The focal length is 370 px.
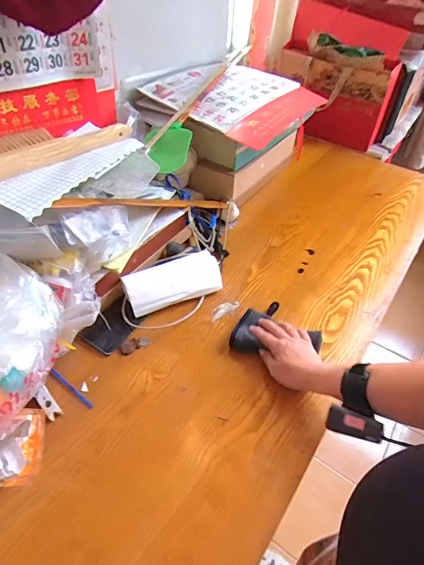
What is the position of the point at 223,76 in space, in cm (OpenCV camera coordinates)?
(3.0, -53.1, 95.0)

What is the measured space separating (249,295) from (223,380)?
0.20 m

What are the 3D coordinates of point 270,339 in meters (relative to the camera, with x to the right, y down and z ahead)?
(0.100, 0.097, 0.624)

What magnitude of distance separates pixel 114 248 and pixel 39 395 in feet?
0.87

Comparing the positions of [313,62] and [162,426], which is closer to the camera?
[162,426]

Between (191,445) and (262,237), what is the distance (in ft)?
1.69

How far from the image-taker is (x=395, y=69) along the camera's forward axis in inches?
42.59

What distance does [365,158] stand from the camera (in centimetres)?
117.6

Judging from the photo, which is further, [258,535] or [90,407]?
[90,407]

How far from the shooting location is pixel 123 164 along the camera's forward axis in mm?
701

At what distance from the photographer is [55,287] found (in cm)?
58.2

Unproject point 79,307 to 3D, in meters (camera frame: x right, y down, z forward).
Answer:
(-0.211, 0.039, 0.588)

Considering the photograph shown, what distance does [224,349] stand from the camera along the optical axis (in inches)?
26.22

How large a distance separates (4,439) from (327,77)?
127.0 centimetres

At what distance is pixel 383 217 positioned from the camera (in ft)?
3.16

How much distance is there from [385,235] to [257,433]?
0.61 m

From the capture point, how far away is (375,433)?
470 mm

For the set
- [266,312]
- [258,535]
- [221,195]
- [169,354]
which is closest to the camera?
[258,535]

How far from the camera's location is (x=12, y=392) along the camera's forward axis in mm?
447

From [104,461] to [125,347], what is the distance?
0.19 metres

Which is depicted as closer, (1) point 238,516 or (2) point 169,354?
(1) point 238,516

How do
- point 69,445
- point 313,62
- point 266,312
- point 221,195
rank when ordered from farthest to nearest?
1. point 313,62
2. point 221,195
3. point 266,312
4. point 69,445

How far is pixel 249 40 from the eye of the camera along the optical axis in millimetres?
1089
